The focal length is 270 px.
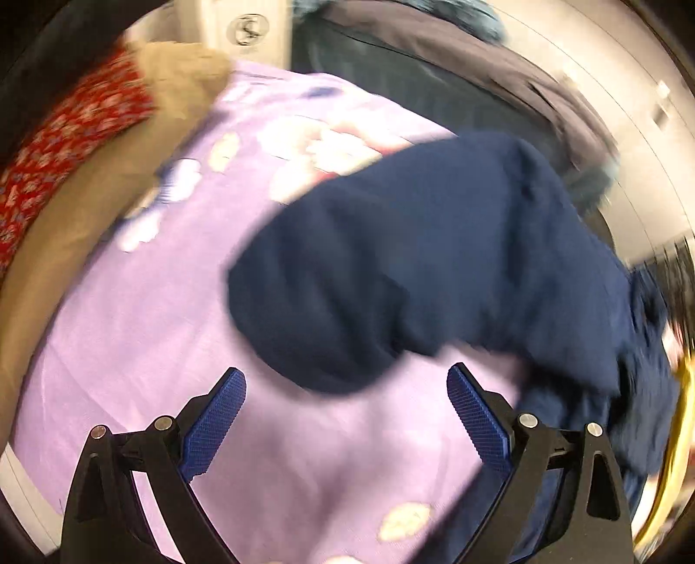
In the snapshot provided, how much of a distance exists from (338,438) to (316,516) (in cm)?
7.3

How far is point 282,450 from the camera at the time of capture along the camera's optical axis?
16.9 centimetres

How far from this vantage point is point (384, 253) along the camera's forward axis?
0.128m

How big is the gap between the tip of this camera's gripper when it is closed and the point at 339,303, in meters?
0.029

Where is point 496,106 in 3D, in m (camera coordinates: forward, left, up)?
(0.490, -0.397, 0.488)

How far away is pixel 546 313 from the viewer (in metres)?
0.142

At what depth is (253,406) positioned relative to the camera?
0.176m

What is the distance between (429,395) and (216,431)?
0.172 meters

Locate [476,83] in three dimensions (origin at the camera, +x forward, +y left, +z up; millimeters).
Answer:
(486, -352, 560)

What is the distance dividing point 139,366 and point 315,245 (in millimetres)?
179

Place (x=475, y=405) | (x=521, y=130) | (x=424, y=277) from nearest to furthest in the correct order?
(x=475, y=405) < (x=424, y=277) < (x=521, y=130)

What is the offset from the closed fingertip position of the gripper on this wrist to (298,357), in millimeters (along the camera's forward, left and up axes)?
(15, 26, -2)

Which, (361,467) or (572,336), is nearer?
(572,336)

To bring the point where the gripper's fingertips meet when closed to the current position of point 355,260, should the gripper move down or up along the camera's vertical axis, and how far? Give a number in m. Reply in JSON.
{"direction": "up", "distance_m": 0.050}

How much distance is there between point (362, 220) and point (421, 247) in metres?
0.034

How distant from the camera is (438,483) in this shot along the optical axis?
0.581ft

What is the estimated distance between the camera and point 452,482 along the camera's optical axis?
0.178m

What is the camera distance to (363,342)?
0.133 m

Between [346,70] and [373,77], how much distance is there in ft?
0.530

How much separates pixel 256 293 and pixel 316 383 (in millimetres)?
64

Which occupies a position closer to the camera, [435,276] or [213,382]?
[435,276]

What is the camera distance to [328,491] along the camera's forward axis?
163mm

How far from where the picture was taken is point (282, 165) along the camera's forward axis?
24.7 centimetres

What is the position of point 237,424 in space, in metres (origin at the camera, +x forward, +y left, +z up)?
(0.169, 0.080, -0.099)

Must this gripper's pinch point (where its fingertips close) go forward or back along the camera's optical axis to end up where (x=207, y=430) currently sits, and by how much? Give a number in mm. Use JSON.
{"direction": "back", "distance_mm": 58}

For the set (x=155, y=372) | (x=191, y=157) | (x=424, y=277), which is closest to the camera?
(x=424, y=277)

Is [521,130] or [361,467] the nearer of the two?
[361,467]
